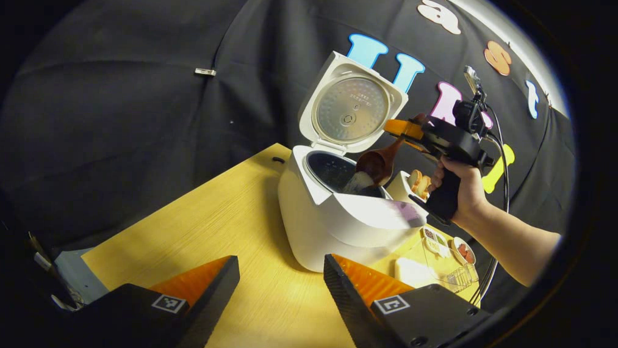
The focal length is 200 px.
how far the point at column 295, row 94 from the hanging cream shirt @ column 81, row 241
The camera can't see the hanging cream shirt from here.

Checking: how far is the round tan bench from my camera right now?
No round tan bench in view, so I can't say.

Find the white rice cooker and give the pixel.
column 339, row 221

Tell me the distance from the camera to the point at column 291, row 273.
12.8 inches

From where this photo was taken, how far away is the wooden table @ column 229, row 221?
14.4 inches

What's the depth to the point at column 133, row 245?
8.1 inches

